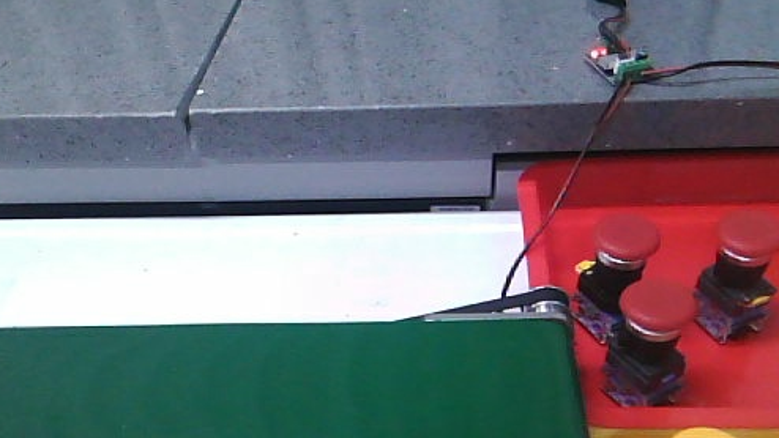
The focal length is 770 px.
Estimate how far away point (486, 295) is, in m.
0.529
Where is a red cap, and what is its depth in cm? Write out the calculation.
Position in the image: (656, 306)
Edge pixels: (626, 290), (688, 321)
Apparent span = sqrt((688 - 626)**2 + (321 - 290)**2) = 69 px
True span ~ 3.4 cm
Distance from the camera = focal length * true span / apparent span = 770 * 3.4 / 69 = 37.9 cm
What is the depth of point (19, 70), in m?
0.613
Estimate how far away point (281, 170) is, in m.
0.594
